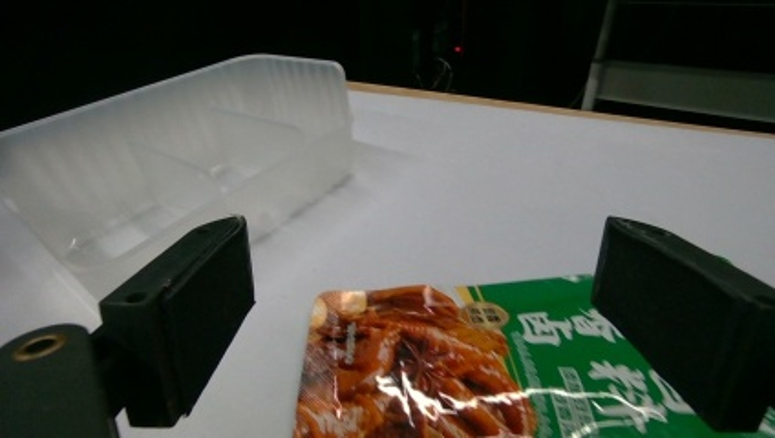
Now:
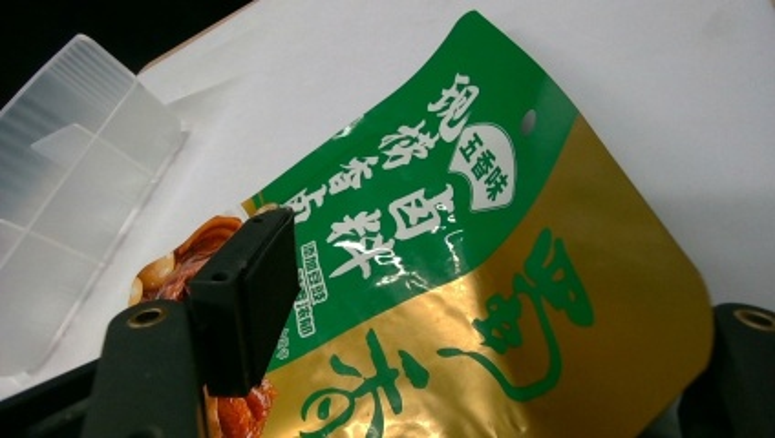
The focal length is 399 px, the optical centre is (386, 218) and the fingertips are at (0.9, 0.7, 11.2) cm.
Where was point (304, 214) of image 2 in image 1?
[552, 338]
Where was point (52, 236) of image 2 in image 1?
[233, 207]
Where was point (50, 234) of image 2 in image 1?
[233, 205]
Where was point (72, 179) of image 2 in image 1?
[271, 170]
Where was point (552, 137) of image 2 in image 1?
out of view
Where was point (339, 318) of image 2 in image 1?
out of view
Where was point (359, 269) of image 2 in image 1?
[631, 420]
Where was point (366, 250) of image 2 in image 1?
[636, 405]
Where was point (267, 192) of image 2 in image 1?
[486, 291]
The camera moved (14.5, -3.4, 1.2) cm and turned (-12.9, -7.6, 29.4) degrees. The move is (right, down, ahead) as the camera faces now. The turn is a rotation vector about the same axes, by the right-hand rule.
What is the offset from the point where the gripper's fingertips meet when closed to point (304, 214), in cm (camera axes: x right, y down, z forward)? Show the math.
Same point in image 1: (552, 338)
Lens distortion: small
Without the rotation = (552, 338) rotated by (12.9, 7.6, -29.4) degrees = (630, 139)
Disparity in x = 630 - 304 = 326 px
Pixels from centre = 630 - 386 = 244 px
Depth = (focal length * move right - pixels from centre * move ahead) / disparity = (399 * 14.5 - 244 * 1.2) / 326 = (5785.5 - 292.8) / 326 = 5492.7 / 326 = 16.8 cm
Right of the camera = (x - centre x) * depth / focal length = (304 - 386) * 16.8 / 399 = -3.5 cm
Down from the camera = (y - centre y) * depth / focal length = (214 - 218) * 16.8 / 399 = -0.2 cm
Offset = (right, down, depth) - fingertips = (-3.5, -0.2, 16.8) - (0.9, 0.7, 11.2) = (-4.4, -0.9, 5.6) cm
Between the fingers? no
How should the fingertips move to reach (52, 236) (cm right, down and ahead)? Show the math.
Same point in image 1: (233, 207)
Lens distortion: small
Without the rotation = (233, 207) rotated by (12.9, 7.6, -29.4) degrees = (279, 184)
Disparity in x = 279 - 52 = 227 px
Pixels from centre = 279 - 386 = -107 px
Depth = (focal length * move right - pixels from centre * move ahead) / disparity = (399 * 14.5 - (-107) * 1.2) / 227 = (5785.5 - (-128.4)) / 227 = 5913.9 / 227 = 26.1 cm
Right of the camera: about -22.2 cm
Down from the camera: about 1.2 cm
Offset = (right, down, depth) - fingertips = (-22.2, 1.2, 26.1) - (0.9, 0.7, 11.2) = (-23.1, 0.5, 14.9) cm
Between the fingers? no
